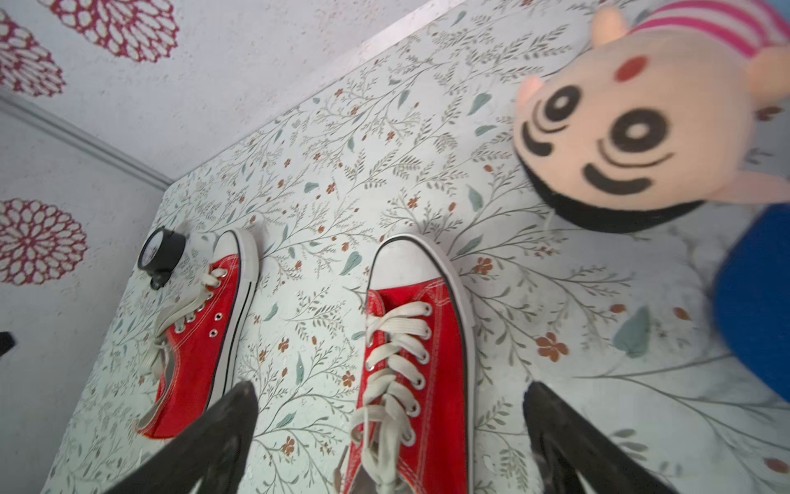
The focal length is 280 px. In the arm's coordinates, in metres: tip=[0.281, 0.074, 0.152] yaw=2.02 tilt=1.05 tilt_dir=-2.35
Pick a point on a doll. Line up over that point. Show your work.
Doll: pixel (632, 141)
Where the gripper would land: (490, 402)
Error right in the image ≈ 0.109 m
Error up in the image ≈ 0.112 m
Image right, in the arm's axes = (cos(yaw), sin(yaw)) = (cos(2.02), sin(2.02)) = (-0.434, 0.901)
Image up, in the arm's axes = (-sin(yaw), cos(yaw)) = (-0.901, -0.434)
Move = error right × image right + error up × image up = 0.109 × (-0.434, 0.901) + 0.112 × (-0.901, -0.434) = (-0.148, 0.050) m
New position = tip + move = (0.281, 0.074) + (-0.148, 0.050) = (0.133, 0.124) m
Distance to move = √((-0.148)² + 0.050²) = 0.156 m
Lined up before the move (within 0.02 m)? 0.156 ≥ 0.02, so no
